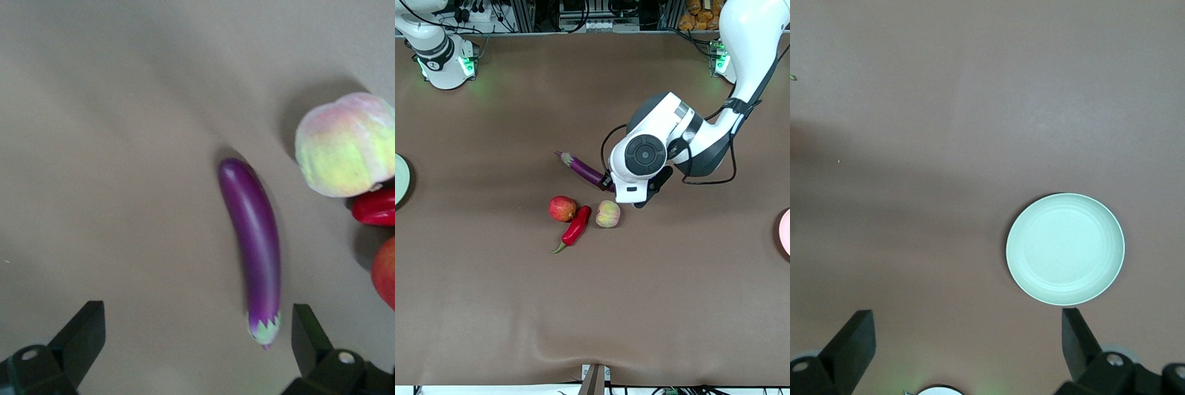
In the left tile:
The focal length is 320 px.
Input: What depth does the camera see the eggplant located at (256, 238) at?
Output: 30.0 centimetres
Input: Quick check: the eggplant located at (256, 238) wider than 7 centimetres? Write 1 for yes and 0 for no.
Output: 0
